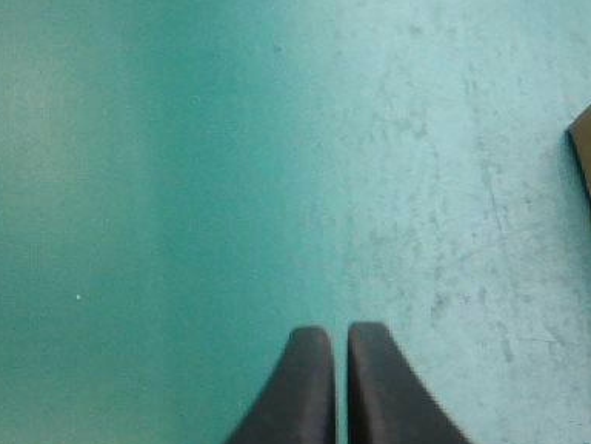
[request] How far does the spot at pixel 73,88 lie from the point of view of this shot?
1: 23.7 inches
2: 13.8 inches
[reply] 2
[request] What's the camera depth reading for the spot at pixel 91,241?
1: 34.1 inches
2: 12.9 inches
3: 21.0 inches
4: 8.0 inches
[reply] 2
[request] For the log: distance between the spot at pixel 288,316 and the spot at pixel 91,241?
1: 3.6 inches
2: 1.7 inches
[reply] 1
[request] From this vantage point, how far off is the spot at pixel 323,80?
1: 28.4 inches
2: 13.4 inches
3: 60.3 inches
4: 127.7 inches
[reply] 2
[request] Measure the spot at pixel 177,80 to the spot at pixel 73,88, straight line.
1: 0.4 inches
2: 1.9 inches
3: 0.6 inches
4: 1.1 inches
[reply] 2
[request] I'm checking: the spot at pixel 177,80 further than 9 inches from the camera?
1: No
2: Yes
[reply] 2
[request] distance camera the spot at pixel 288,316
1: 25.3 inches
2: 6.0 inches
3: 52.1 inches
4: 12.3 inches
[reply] 4
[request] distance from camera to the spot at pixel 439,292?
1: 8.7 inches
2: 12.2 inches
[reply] 2
